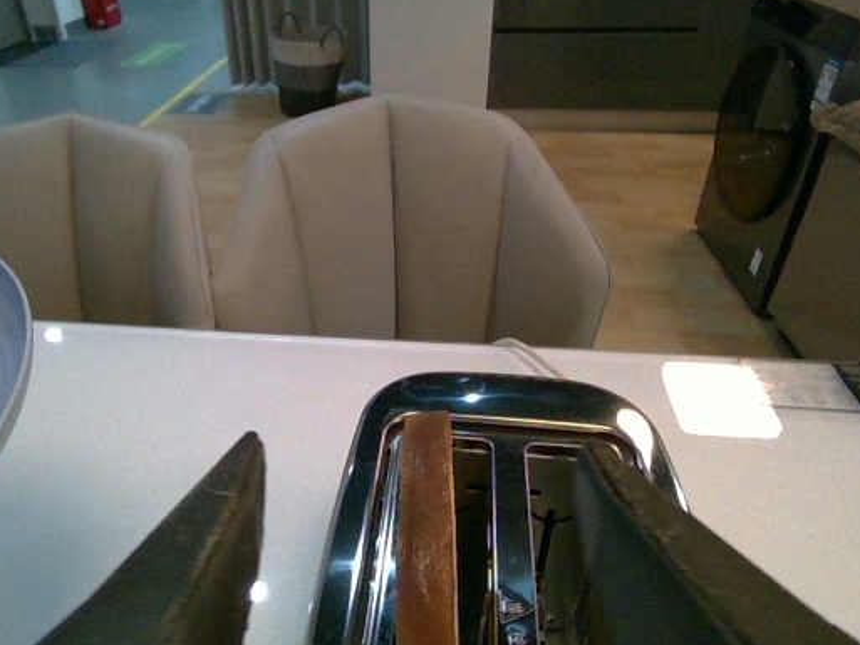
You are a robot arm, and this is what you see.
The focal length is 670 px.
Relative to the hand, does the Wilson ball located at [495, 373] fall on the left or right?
Wilson ball not visible.
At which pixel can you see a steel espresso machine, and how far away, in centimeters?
Not in frame.
